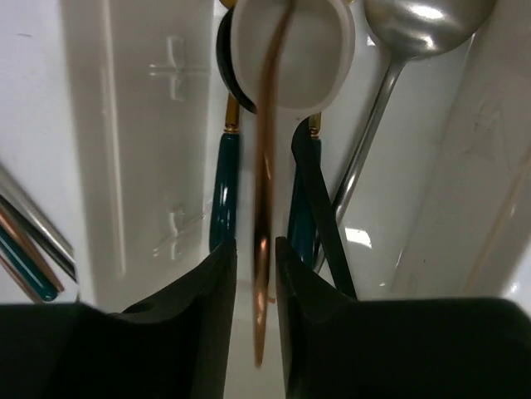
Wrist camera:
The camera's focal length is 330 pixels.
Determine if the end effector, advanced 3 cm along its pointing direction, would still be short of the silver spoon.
Yes.
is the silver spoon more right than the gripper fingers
Yes.
